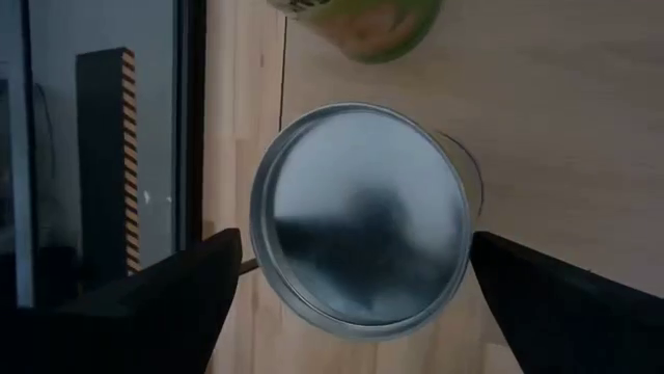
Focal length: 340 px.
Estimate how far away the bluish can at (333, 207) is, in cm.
10.7
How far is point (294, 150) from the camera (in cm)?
11.1
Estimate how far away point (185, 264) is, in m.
0.077
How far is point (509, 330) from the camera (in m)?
0.090
